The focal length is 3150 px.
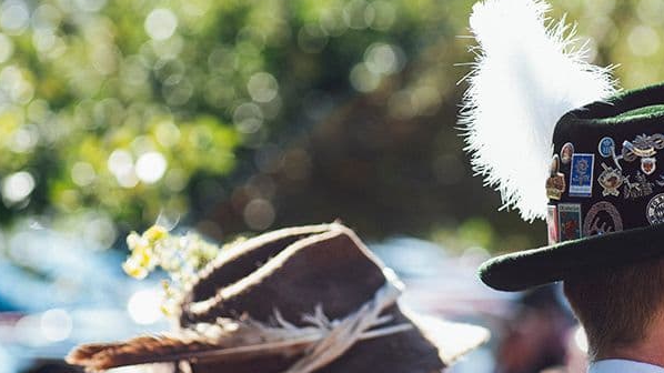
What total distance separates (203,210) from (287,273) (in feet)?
48.7

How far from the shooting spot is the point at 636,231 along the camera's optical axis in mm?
4075

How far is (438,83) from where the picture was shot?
2531 cm

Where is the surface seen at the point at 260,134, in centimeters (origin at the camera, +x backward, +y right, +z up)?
(-2216, -50, 36)

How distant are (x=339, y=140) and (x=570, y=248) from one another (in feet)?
65.9

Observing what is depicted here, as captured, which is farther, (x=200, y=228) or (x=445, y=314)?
(x=445, y=314)

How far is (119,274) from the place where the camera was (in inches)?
1130

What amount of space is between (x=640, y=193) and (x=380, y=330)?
2061 mm

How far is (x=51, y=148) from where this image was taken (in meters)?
11.8

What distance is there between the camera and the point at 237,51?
899 inches

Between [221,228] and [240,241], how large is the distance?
608 inches

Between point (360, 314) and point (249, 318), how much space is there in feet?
0.89

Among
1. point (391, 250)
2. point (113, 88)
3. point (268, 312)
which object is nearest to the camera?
point (268, 312)

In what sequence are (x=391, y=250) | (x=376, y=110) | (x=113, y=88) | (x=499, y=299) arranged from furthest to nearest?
(x=391, y=250) → (x=499, y=299) → (x=376, y=110) → (x=113, y=88)

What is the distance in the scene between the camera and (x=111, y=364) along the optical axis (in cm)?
599

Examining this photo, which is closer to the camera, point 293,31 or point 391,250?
point 293,31

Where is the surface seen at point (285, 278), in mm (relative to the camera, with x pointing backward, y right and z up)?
(-6064, -89, -176)

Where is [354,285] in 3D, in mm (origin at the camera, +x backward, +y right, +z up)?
(-6214, 45, -196)

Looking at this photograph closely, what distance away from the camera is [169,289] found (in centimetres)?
638

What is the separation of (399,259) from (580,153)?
40.0 meters

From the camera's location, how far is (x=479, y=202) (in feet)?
85.1

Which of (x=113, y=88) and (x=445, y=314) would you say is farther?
(x=445, y=314)

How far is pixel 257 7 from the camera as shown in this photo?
2379 cm
